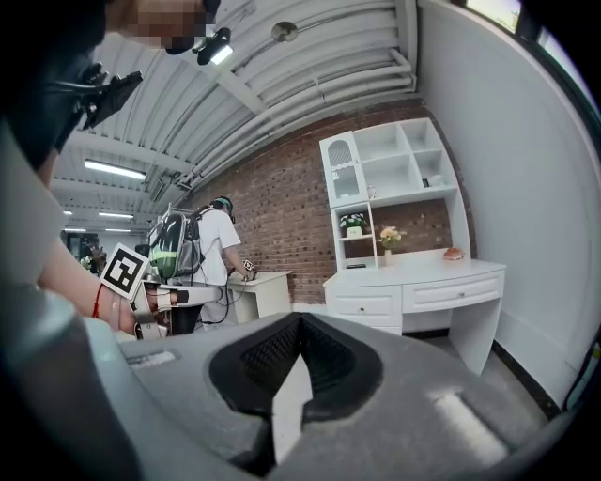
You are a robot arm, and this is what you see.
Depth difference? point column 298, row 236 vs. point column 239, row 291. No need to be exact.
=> about 0.4 m
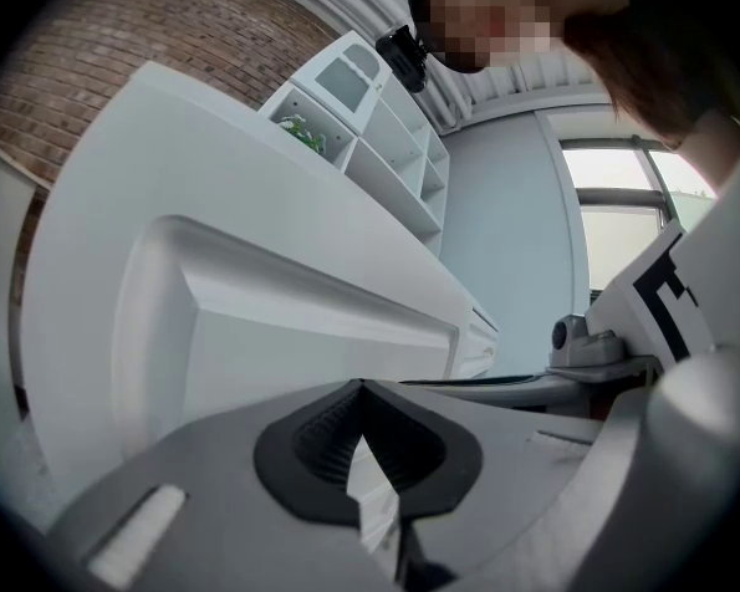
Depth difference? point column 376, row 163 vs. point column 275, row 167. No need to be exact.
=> about 0.6 m
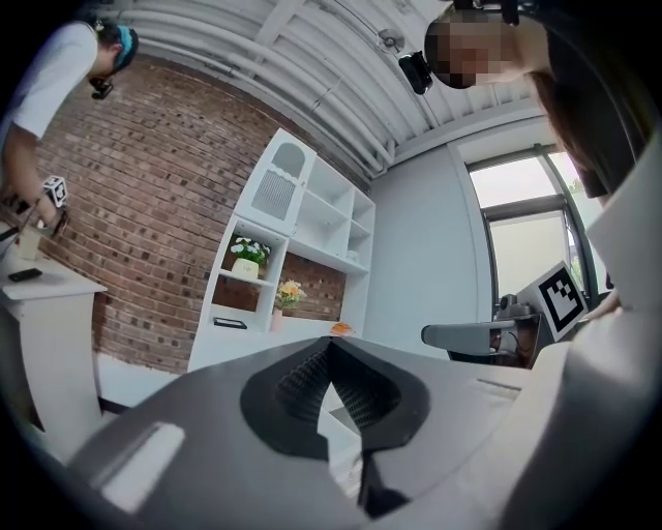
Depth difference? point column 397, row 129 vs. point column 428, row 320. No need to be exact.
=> about 0.4 m
